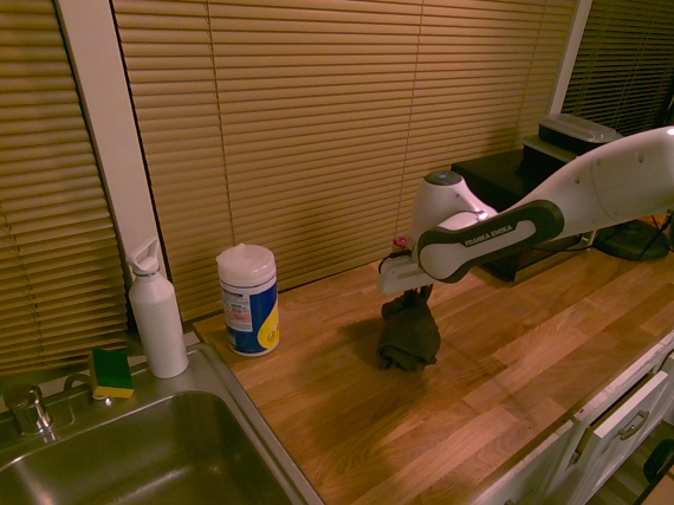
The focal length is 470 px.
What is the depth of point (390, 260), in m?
0.926
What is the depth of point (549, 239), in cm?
67.5
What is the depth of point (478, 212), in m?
0.823
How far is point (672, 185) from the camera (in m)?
0.573
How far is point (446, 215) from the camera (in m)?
0.852
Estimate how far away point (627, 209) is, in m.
0.620
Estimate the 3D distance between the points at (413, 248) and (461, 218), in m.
0.143
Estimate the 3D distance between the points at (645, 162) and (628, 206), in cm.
5.9
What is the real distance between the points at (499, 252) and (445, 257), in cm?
9.0
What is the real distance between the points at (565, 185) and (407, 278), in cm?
38.9
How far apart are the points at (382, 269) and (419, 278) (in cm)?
8.9
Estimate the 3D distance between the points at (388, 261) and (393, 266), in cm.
1.3
